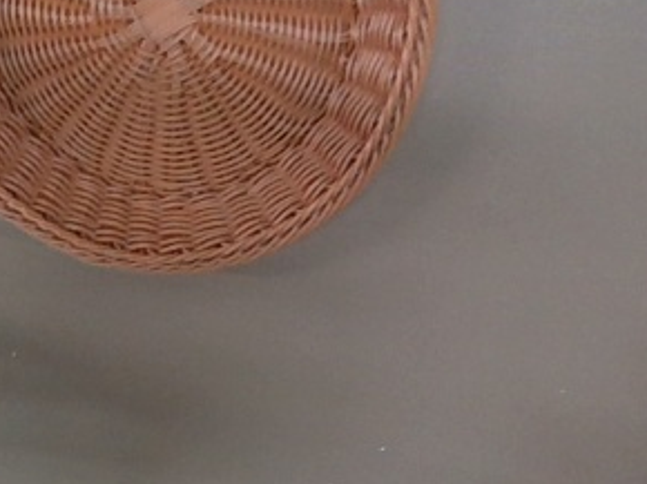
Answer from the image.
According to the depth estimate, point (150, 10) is 51 cm from the camera.
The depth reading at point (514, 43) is 54 cm.
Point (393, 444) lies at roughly 63 cm from the camera.
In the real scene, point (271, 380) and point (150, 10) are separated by 26 cm, point to point.
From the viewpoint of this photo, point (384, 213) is 57 cm away.
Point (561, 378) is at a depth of 61 cm.
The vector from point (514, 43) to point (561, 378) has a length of 23 cm.
